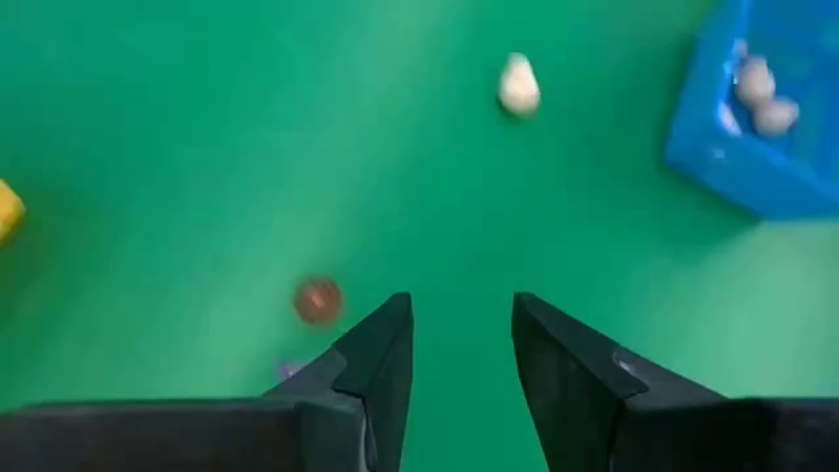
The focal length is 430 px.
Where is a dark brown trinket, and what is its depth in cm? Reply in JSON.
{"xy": [317, 300], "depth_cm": 20.0}
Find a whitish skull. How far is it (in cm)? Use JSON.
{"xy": [519, 85], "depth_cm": 25.4}
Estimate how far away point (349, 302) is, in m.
0.21
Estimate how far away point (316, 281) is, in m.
0.20
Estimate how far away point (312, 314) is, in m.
0.20
